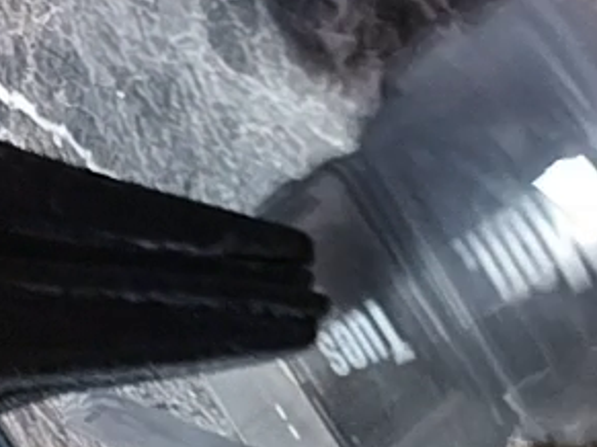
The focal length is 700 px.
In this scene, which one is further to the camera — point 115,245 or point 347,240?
point 347,240

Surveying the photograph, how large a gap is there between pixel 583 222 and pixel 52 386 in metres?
0.055

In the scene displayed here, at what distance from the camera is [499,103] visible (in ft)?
0.235

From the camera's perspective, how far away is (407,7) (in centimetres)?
8.7

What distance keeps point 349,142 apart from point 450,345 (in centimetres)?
3.5

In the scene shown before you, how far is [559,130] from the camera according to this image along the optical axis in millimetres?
69

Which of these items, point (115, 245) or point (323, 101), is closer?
point (115, 245)

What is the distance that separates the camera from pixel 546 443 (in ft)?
0.314

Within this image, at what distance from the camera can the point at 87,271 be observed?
6.0 centimetres

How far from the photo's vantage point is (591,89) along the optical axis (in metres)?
0.067

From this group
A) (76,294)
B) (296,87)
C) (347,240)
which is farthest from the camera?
(296,87)

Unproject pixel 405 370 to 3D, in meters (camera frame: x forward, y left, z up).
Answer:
(0.088, -0.013, -0.019)

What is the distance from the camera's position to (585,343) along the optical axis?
0.244 feet

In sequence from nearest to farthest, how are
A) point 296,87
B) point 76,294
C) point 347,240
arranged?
point 76,294 → point 347,240 → point 296,87

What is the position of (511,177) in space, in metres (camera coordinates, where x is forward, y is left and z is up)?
(0.072, -0.023, 0.005)

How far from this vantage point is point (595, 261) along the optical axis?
70 millimetres

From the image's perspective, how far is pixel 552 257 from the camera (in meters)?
0.072

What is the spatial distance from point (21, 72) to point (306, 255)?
13.9cm

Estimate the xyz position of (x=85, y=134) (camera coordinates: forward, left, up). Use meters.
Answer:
(0.162, 0.051, 0.020)

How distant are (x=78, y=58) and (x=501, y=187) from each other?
0.113m

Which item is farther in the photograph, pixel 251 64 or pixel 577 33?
pixel 251 64

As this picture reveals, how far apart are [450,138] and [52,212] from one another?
0.140 feet
